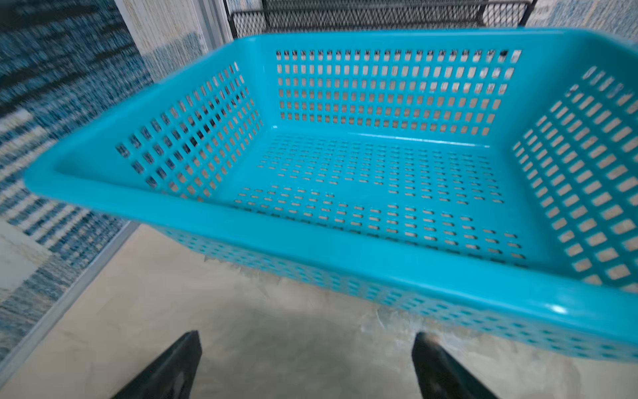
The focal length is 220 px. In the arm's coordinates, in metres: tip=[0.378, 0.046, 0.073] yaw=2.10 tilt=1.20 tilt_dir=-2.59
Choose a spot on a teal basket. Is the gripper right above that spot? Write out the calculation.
Teal basket: at (310, 237)
Where the gripper would land: (311, 351)
Error right in the picture ≈ 0.006 m
Error up in the picture ≈ 0.014 m
Picture right, in the arm's axes = (cos(yaw), sin(yaw)) = (cos(2.10), sin(2.10)) = (-0.505, 0.863)
Picture up, in the arm's axes = (-sin(yaw), cos(yaw)) = (-0.863, -0.505)
Move = error right × picture right + error up × picture up = 0.006 × (-0.505, 0.863) + 0.014 × (-0.863, -0.505) = (-0.015, -0.002) m
Target = tip + move = (0.378, 0.046) + (-0.015, -0.002) = (0.363, 0.044) m
Length of the move = √((-0.015)² + (-0.002)²) = 0.015 m
Lined up (within 0.02 m)? 0.015 < 0.02, so yes
